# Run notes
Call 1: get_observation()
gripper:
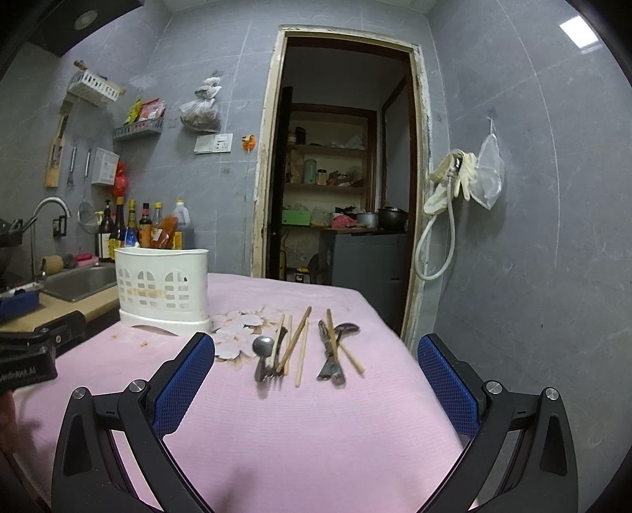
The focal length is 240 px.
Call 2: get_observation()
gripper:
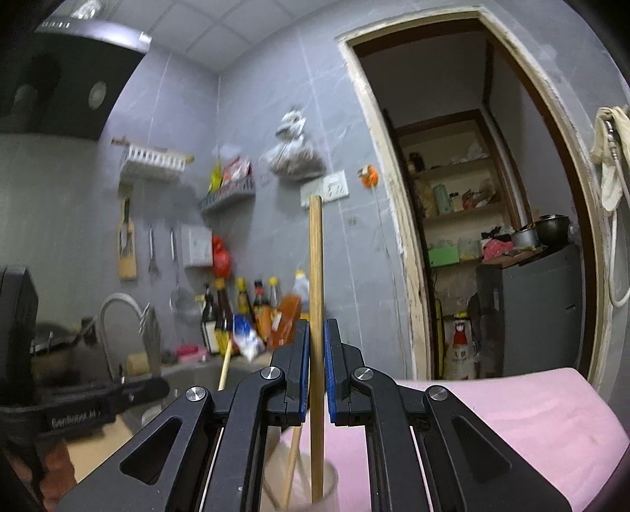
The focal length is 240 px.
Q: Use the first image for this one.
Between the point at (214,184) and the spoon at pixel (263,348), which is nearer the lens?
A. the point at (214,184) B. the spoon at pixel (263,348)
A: B
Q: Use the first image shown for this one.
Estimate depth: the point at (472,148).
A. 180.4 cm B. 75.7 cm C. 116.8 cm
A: B
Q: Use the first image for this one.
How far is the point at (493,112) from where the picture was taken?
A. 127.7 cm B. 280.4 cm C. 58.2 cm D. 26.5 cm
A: C
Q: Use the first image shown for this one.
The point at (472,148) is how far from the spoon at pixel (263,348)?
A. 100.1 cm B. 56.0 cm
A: A
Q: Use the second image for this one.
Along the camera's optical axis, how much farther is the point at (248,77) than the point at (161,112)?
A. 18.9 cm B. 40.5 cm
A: A
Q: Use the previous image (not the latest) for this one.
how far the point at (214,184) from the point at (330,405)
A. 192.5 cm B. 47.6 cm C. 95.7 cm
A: C
